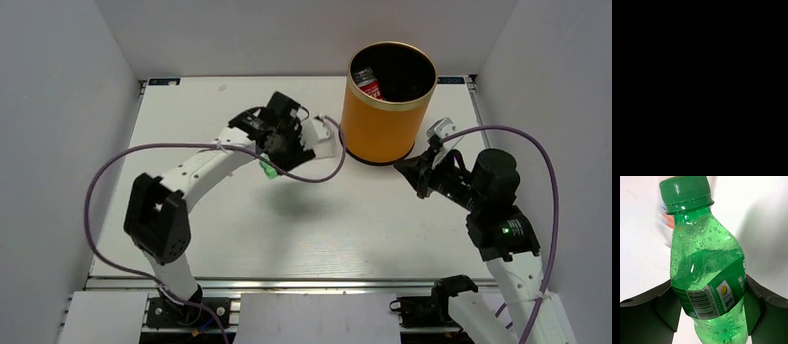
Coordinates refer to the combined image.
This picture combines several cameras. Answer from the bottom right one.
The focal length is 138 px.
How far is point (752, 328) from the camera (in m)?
0.098
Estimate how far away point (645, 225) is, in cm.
31.1
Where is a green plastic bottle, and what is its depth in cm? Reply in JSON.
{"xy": [707, 267], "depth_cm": 9.4}
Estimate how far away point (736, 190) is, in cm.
23.6
